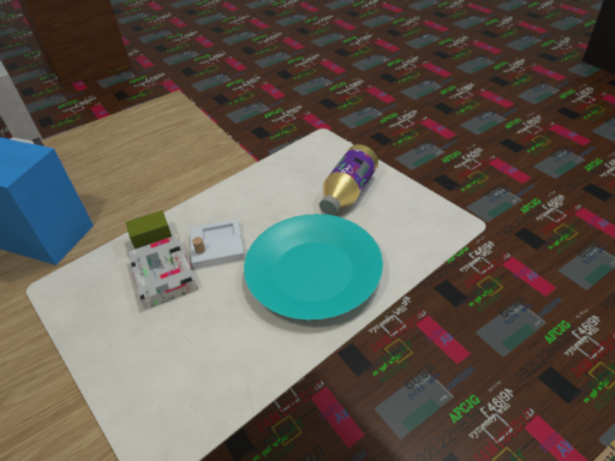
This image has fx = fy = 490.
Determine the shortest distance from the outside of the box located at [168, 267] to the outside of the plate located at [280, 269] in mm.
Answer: Around 67 mm
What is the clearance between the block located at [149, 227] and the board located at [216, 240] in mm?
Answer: Around 27 mm
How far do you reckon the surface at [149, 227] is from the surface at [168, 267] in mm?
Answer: Around 78 mm
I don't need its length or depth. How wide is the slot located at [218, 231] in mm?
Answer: Around 26 mm
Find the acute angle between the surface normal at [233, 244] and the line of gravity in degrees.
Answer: Around 0 deg
